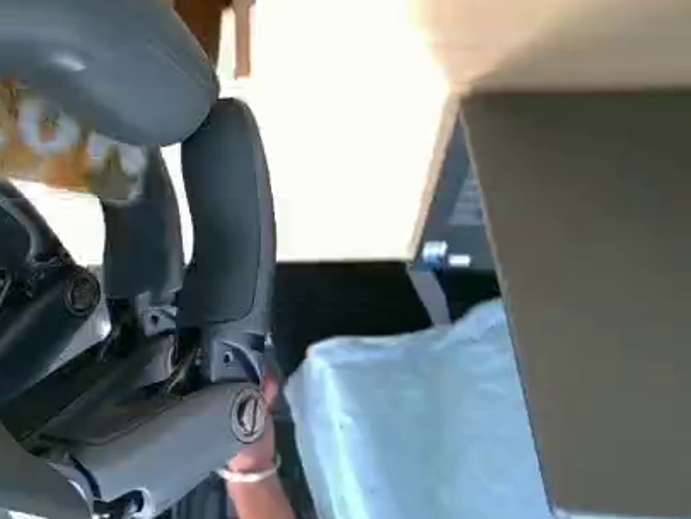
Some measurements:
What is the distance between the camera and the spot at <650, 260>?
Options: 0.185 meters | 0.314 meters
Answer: 0.314 meters
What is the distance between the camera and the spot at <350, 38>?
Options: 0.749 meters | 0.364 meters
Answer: 0.364 meters
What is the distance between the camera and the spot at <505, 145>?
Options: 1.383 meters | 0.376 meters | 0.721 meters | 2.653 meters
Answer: 0.376 meters
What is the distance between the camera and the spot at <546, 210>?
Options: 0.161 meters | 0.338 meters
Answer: 0.338 meters
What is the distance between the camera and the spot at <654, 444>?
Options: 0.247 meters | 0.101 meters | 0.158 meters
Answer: 0.247 meters
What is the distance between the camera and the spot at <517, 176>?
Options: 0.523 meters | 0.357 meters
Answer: 0.357 meters
